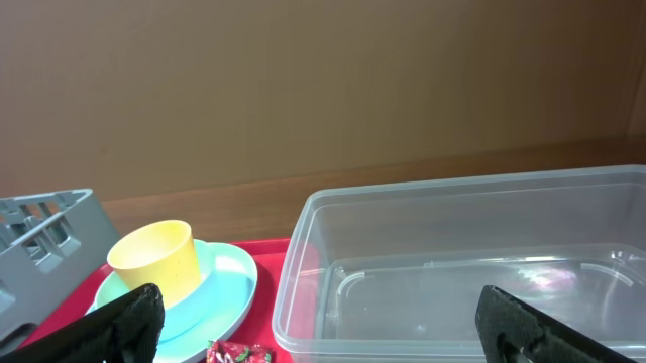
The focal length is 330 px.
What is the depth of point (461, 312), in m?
0.296
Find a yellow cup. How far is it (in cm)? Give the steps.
Pixel: (153, 256)
Edge pixels: (138, 229), (184, 297)
Size in pixels = √((184 - 138)² + (297 - 229)²) = 82 px
Actual size ≈ 8.5 cm
Distance = focal length × actual size / size in pixels = 330 × 8.5 / 82 = 34.2 cm
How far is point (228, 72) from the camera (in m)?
0.554
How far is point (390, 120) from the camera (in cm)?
57.6
